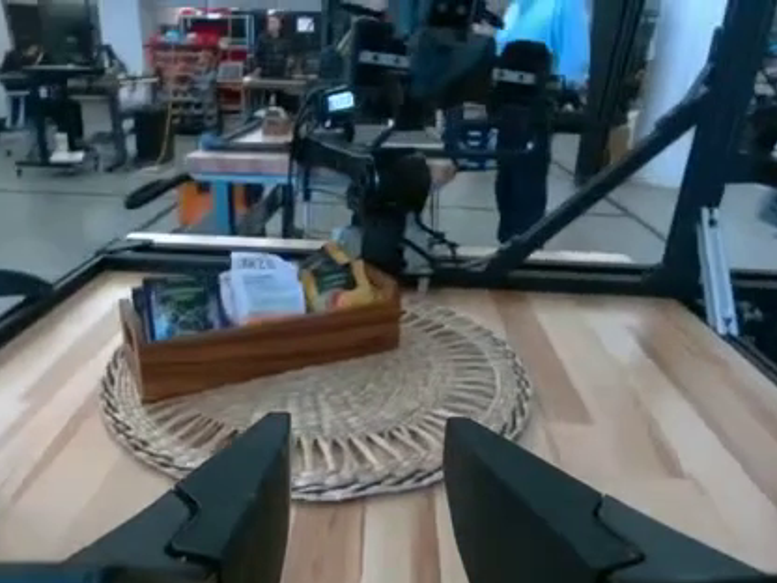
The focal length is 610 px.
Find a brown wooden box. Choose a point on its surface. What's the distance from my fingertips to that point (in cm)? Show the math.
Where the fingertips would meet: pixel (381, 447), depth ≈ 11.0 cm
Brown wooden box: pixel (195, 363), depth ≈ 50.5 cm
Ahead = object depth - fingertip depth = 50.5 - 11.0 = 39.5 cm
Right of the fingertips ≈ -11.8 cm
Down from the fingertips ≈ -0.1 cm
Distance = sqrt(ahead^2 + right^2 + down^2) = sqrt(39.5^2 + (-11.8)^2 + (-0.1)^2) = 41.2 cm
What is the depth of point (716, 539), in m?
0.359
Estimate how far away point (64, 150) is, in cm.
489.9
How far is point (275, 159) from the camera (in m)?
1.885
